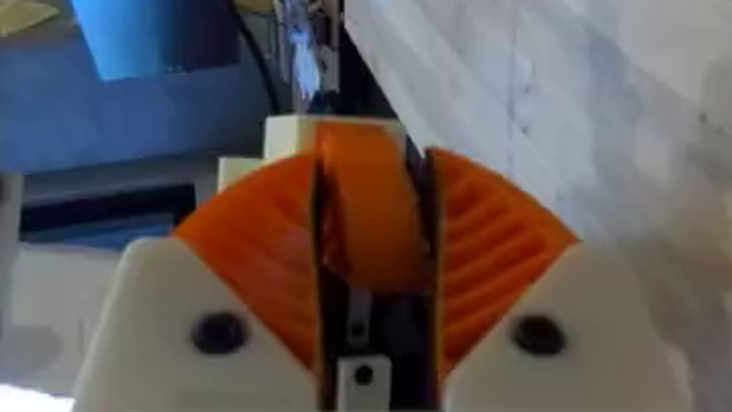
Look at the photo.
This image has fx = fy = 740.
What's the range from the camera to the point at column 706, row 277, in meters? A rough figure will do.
I'd estimate 0.31m.
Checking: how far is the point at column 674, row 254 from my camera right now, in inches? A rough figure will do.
13in.
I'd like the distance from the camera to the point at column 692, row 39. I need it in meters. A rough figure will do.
The camera is 0.30m from the point at column 692, row 39.
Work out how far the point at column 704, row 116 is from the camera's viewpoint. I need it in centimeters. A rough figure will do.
About 30cm.
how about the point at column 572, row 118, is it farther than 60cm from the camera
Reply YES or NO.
NO.
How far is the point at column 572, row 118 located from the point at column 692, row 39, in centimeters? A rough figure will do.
About 11cm apart.
